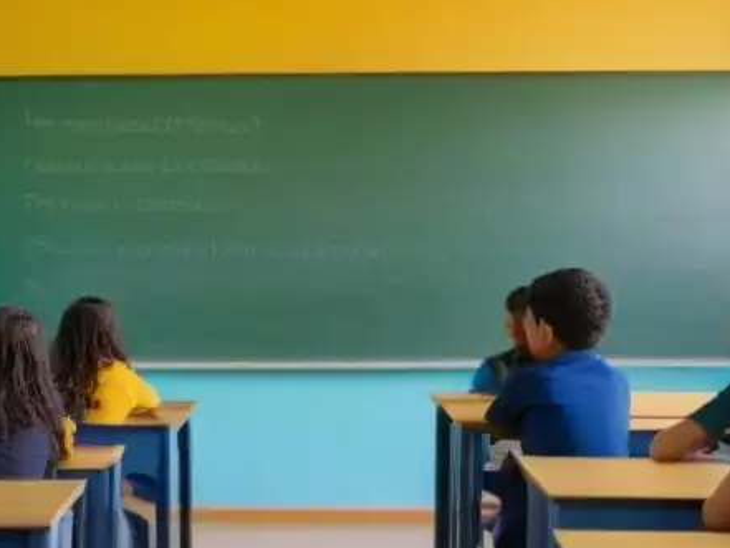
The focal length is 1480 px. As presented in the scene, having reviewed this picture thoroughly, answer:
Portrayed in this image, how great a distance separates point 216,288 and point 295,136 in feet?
2.42

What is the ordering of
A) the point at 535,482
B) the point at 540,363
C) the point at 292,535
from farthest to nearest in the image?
the point at 292,535 > the point at 540,363 > the point at 535,482

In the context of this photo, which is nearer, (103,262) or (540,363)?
(540,363)

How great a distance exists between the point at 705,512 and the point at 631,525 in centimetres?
39

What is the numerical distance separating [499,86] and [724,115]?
96 centimetres

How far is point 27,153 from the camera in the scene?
6.32 m

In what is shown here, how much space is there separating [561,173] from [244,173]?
1358 millimetres

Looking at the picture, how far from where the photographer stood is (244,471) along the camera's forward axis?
642 cm

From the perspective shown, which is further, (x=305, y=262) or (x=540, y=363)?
(x=305, y=262)

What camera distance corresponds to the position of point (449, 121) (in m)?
6.36

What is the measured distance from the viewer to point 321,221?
6.34 m

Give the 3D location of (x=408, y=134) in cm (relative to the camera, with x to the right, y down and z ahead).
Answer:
(18, -60, 635)

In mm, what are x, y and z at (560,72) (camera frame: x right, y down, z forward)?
(830, -861, 6345)

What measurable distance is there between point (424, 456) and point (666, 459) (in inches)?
124

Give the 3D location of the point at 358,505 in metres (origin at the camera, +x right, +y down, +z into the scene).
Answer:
(-0.03, 1.00, 6.44)

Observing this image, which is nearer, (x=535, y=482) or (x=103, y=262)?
(x=535, y=482)

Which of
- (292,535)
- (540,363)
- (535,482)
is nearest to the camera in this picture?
(535,482)

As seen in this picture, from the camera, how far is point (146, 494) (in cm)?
455

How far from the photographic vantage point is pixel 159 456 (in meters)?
4.37

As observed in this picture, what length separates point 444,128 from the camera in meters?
6.36

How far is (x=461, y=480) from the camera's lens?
174 inches

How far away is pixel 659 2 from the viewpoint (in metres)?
6.32

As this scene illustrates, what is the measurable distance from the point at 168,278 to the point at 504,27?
1789 millimetres
